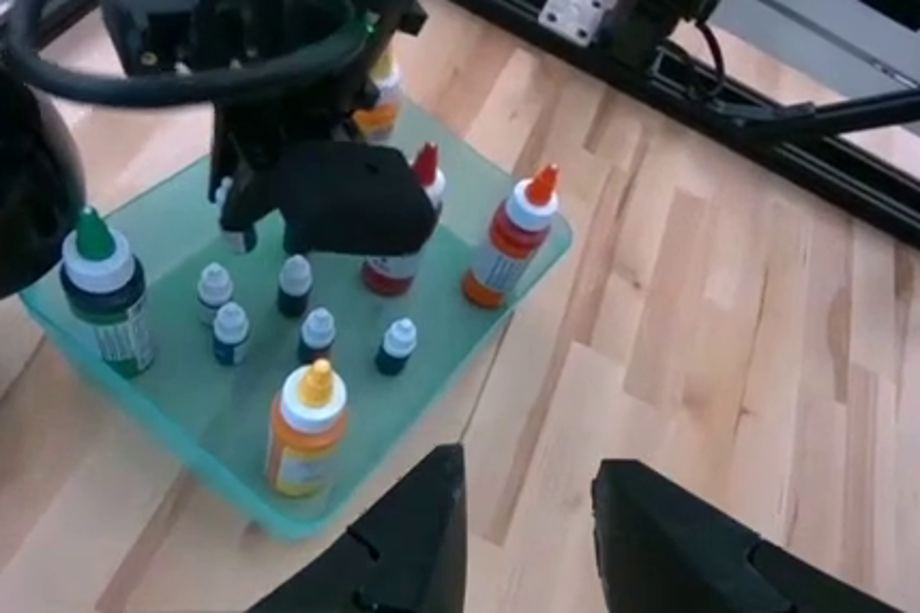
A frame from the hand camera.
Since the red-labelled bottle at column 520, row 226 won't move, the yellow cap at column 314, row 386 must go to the right in the image to meet it.
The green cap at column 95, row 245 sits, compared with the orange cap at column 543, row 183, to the left in the photo.
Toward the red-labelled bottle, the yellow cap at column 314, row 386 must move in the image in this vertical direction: up.
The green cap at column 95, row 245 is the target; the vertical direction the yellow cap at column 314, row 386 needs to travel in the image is up.
